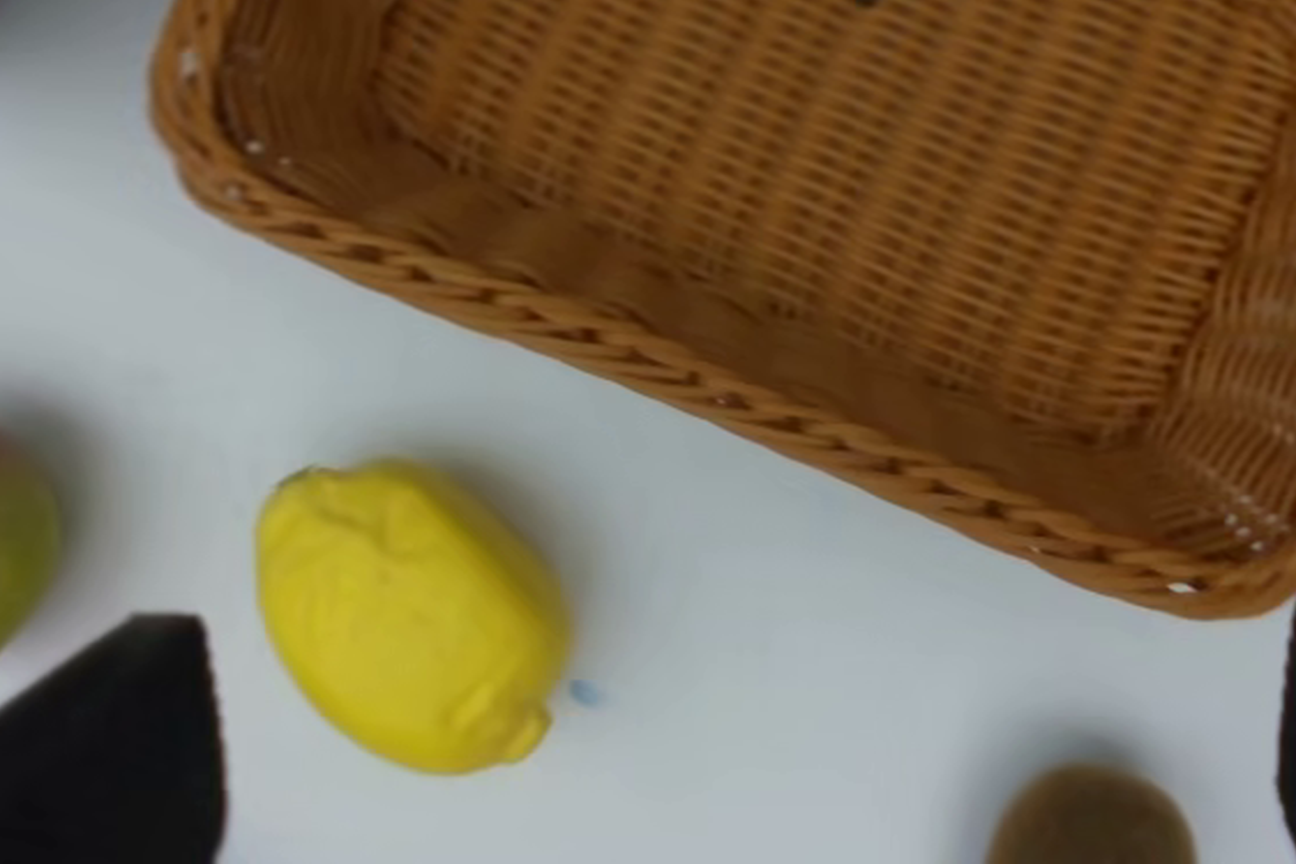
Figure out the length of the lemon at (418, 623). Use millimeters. ~93 mm.
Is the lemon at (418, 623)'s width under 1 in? No.
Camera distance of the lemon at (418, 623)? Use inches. ~13.4 in.
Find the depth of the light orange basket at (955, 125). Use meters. ~0.403 m.
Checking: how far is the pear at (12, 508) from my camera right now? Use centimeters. ~34.8 cm.
